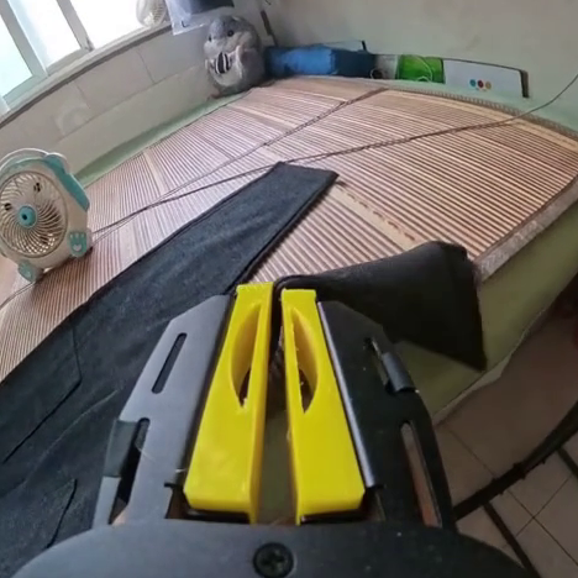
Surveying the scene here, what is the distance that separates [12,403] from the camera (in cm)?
48.7

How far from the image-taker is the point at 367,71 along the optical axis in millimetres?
1201

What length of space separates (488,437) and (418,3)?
4.368ft

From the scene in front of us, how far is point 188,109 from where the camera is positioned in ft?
5.512

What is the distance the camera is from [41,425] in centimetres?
43.5

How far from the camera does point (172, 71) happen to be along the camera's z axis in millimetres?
1549

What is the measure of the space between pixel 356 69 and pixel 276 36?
2.754 feet

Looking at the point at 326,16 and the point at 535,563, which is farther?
the point at 326,16

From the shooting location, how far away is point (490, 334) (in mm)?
412

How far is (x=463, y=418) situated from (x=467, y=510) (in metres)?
0.235

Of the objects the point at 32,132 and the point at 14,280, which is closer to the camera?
the point at 14,280

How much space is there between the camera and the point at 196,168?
3.145 ft

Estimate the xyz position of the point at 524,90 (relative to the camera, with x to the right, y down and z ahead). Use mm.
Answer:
(683, -582, 775)

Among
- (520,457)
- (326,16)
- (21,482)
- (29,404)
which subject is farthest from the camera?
(326,16)

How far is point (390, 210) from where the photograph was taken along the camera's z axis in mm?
545

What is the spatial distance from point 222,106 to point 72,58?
103.0 centimetres

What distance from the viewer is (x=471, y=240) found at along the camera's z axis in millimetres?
456

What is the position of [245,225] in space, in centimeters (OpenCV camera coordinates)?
(-8.1, -11.7, 62.7)

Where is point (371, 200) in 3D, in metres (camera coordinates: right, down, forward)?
(0.141, -0.153, 0.578)

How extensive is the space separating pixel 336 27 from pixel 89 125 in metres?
1.293

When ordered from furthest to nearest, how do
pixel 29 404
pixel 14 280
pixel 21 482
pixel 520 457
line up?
1. pixel 14 280
2. pixel 520 457
3. pixel 29 404
4. pixel 21 482

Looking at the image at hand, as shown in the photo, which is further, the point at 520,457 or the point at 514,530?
the point at 520,457

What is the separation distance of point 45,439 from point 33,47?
2.062 m
